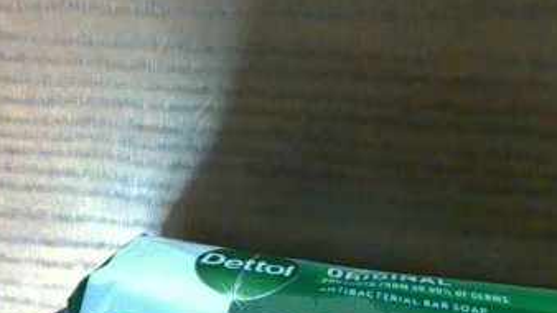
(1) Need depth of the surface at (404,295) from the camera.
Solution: Approx. 8 centimetres
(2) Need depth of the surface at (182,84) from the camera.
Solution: Approx. 10 centimetres
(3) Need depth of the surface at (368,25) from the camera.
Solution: Approx. 9 centimetres
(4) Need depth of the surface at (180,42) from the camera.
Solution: Approx. 10 centimetres
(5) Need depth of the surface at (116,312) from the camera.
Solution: Approx. 8 centimetres
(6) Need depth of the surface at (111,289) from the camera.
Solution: Approx. 8 centimetres
